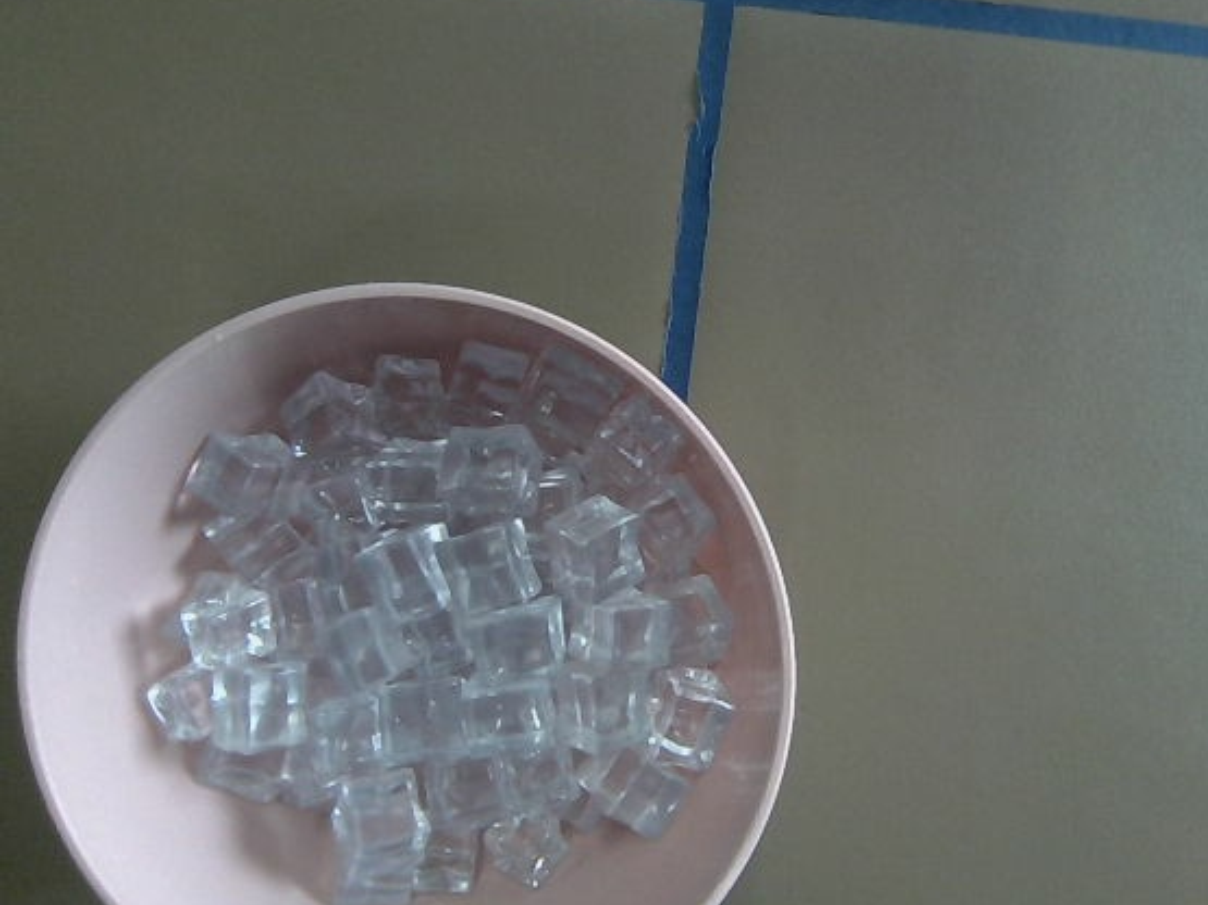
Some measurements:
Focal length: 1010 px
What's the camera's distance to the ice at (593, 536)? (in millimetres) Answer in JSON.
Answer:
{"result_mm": 293}
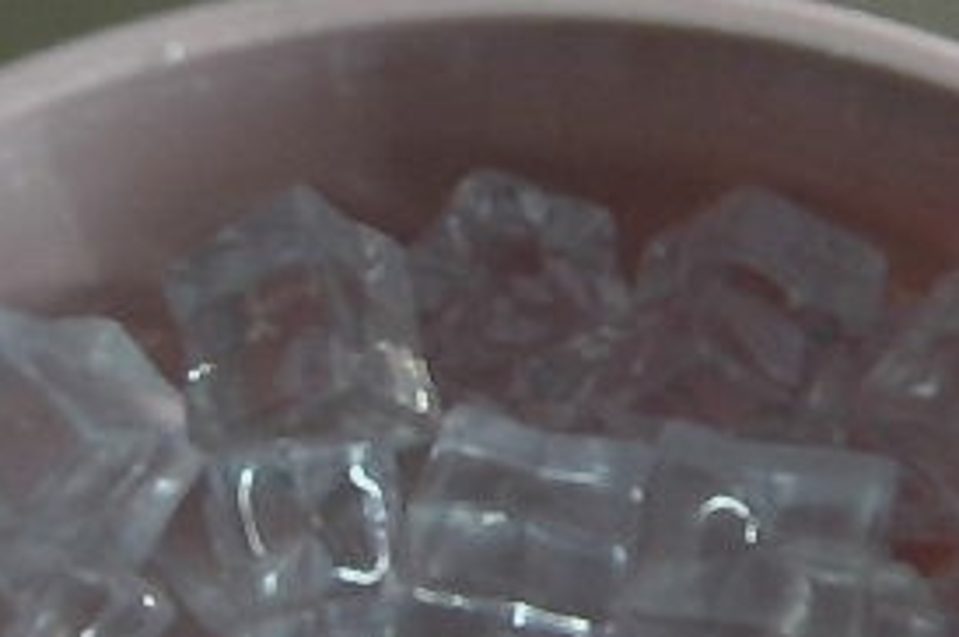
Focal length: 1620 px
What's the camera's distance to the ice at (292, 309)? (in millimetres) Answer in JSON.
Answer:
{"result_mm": 170}
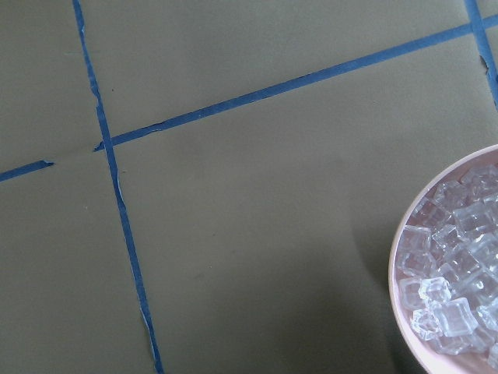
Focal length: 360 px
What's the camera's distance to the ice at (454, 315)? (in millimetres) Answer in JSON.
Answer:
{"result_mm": 290}
